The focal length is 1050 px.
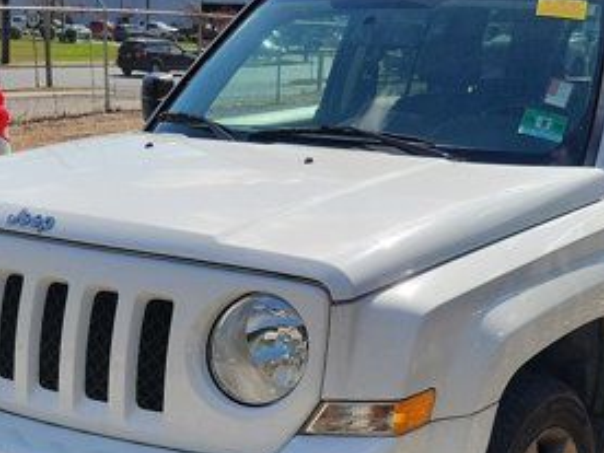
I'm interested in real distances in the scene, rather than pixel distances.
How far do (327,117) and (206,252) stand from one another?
1.40m

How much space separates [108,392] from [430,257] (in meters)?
0.80

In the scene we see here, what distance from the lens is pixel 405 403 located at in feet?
7.18

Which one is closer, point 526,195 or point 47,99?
point 526,195

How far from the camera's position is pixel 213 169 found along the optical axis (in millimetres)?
3073

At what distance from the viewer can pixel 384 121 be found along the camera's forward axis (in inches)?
136

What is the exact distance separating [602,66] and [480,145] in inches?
18.5

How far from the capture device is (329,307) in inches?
85.8

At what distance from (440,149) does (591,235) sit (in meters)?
0.57

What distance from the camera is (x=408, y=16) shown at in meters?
3.82

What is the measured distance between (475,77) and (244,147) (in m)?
0.79

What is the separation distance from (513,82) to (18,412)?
1.84 meters

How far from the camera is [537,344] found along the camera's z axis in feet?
8.40

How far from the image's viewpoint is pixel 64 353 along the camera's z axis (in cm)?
242

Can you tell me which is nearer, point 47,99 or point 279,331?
point 279,331

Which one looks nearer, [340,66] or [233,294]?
[233,294]

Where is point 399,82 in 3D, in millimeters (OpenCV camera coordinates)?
(333, -486, 3611)

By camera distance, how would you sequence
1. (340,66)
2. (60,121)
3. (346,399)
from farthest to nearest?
(60,121) > (340,66) > (346,399)

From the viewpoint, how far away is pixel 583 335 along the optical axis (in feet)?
9.75

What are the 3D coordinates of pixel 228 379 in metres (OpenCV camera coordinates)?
(-0.16, 0.33, 2.27)

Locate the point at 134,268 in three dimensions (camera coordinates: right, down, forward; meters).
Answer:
(-0.37, 0.09, 2.37)

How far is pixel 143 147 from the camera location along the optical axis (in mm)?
3498

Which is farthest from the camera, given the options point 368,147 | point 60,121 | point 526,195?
point 60,121
